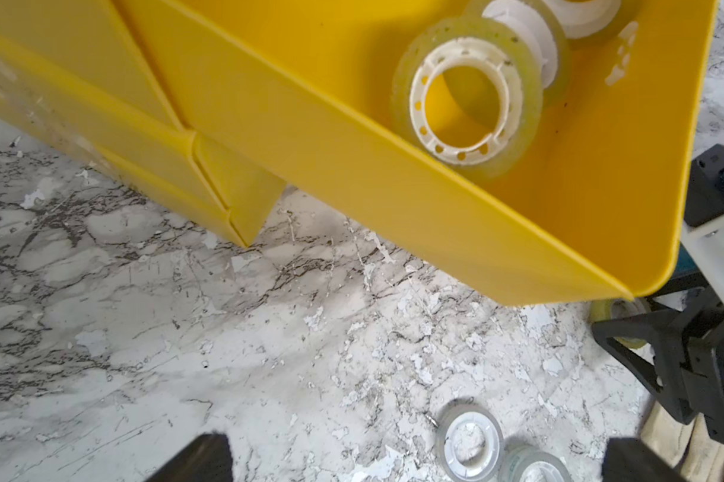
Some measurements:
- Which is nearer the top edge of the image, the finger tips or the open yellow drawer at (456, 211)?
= the open yellow drawer at (456, 211)
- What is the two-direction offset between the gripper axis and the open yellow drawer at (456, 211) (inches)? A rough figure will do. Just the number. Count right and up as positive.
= 0, 2
